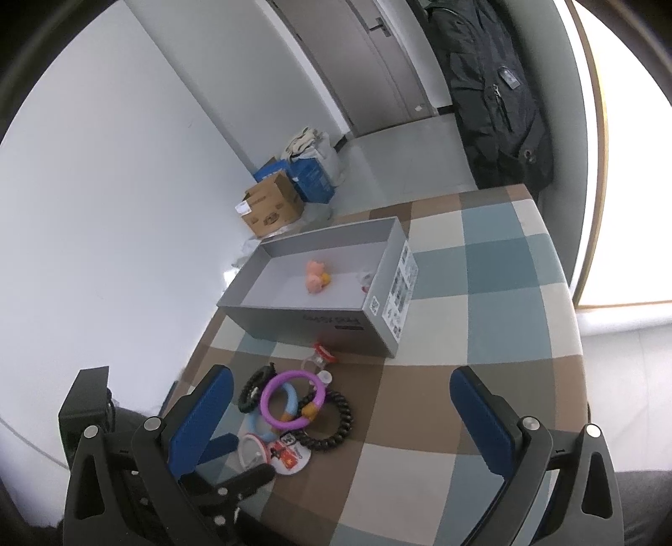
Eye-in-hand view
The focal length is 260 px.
Query: What's the distance to point (353, 90) from the camera position? In metres, please.
Result: 1.891 m
Query: camera to point (326, 434) distance pls
In metres, please.
Result: 0.176 m
Query: How far into the scene is point (340, 223), counting from the camera? In metres, please.
Result: 0.376 m
Query: Would you say point (466, 346) sits under 0.1 m away from the camera? Answer yes or no.
Result: no
Query: Please compute the straight-line distance between point (331, 127) and point (466, 346). In metres, please.
Result: 2.509 m
Query: From point (326, 434), how far is point (197, 245)? In metres, please.
Result: 1.136 m
Query: In this picture, how far from the camera is point (331, 127)? In metres, please.
Result: 2.091 m
